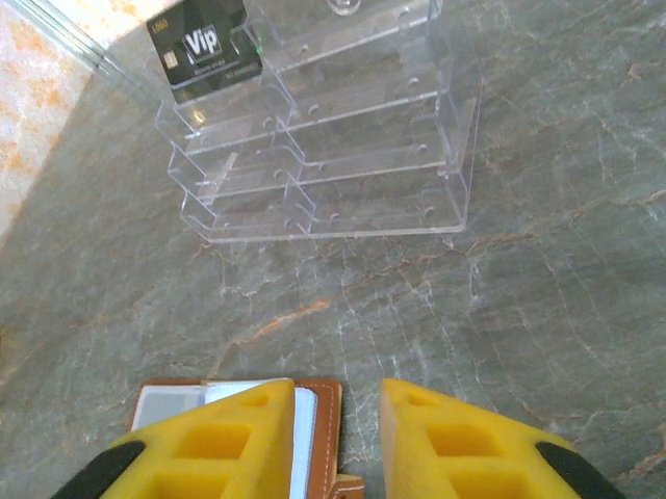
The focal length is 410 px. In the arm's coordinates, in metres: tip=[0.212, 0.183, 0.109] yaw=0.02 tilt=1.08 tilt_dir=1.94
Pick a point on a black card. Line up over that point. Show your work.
Black card: at (206, 52)
Spot straight below the gripper: (468, 434)
Error right in the picture ≈ -0.102 m
Error up in the picture ≈ 0.215 m
Picture right, in the arm's axes = (cos(yaw), sin(yaw)) = (cos(0.02), sin(0.02)) = (1.000, 0.020)
Picture up, in the arm's axes = (-sin(yaw), cos(yaw)) = (-0.020, 1.000)
Move = error right × picture right + error up × picture up = -0.102 × (1.000, 0.020) + 0.215 × (-0.020, 1.000) = (-0.106, 0.213) m
Target = tip + move = (0.212, 0.183) + (-0.106, 0.213) = (0.106, 0.396) m
Distance to move = √((-0.106)² + 0.213²) = 0.238 m
Already lined up (within 0.02 m)? 0.238 ≥ 0.02, so no
